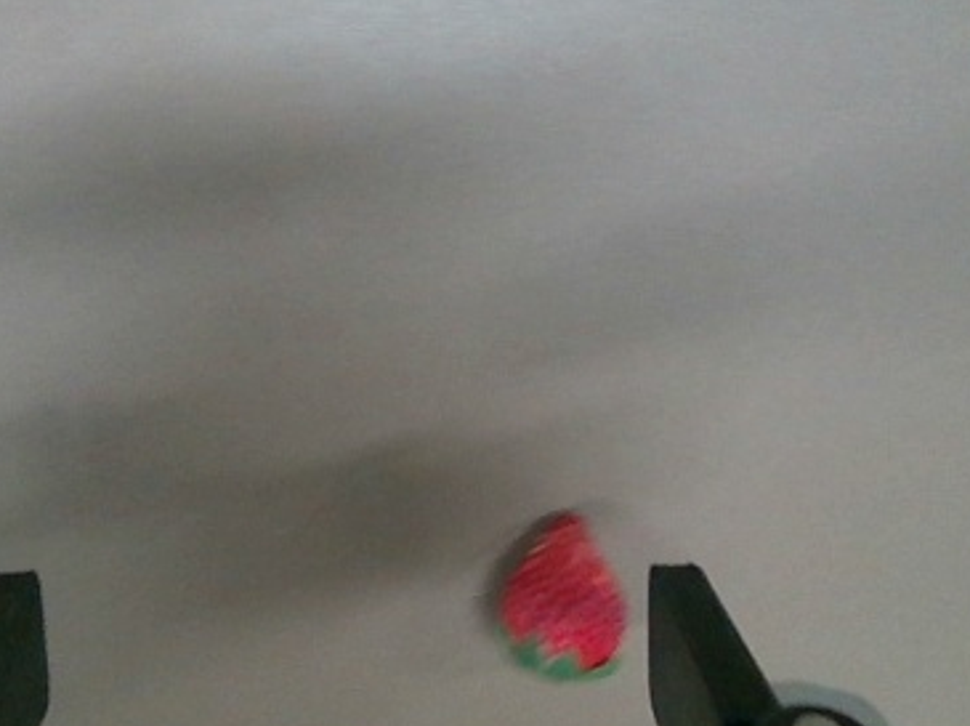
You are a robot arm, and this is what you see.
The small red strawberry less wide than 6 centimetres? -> Yes
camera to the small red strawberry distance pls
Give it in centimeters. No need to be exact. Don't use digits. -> Twenty-four centimetres
